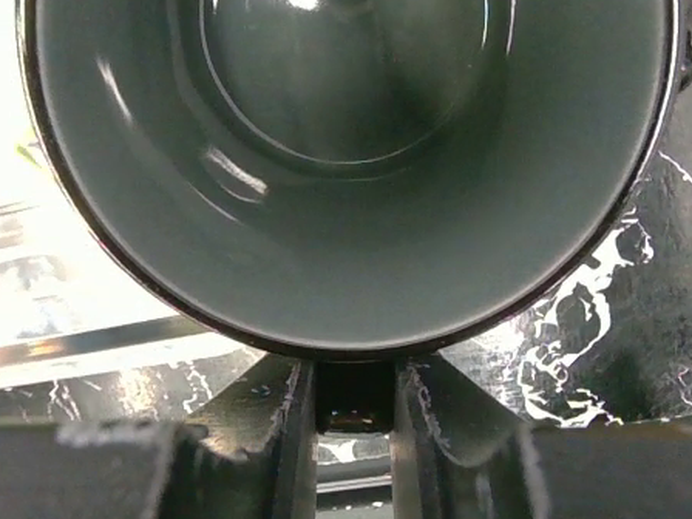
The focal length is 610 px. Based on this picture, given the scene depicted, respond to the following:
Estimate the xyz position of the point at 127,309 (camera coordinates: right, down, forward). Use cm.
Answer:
(-10.7, 2.4, 29.8)

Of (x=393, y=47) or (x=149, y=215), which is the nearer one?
(x=149, y=215)

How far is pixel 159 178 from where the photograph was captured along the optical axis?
4.51 inches

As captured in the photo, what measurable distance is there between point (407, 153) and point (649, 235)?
0.154 meters

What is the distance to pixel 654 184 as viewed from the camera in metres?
0.242

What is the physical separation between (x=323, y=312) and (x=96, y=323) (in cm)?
22.7

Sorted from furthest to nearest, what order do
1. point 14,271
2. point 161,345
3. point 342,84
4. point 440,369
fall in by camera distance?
point 14,271 > point 342,84 > point 161,345 > point 440,369

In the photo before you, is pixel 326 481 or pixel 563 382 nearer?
pixel 563 382

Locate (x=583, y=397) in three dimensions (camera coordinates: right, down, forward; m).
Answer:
(0.040, 0.023, 0.102)

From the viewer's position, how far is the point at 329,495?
320 millimetres

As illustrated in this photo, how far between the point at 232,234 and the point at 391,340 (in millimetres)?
38

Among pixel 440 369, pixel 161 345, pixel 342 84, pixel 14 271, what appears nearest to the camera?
pixel 440 369

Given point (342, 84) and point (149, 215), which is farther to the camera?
point (342, 84)

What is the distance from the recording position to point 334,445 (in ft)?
1.017

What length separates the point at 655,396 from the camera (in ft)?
0.291

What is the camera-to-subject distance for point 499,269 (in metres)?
0.110

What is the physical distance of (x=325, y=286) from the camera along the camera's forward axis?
0.116 meters

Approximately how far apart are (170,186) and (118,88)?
2.0 centimetres

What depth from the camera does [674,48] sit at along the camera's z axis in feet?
0.292

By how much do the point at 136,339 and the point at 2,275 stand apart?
74 mm

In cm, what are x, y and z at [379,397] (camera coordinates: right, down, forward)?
(0.6, 2.6, 11.5)

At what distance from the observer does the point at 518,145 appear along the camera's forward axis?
4.83 inches

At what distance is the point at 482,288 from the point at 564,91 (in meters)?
0.041
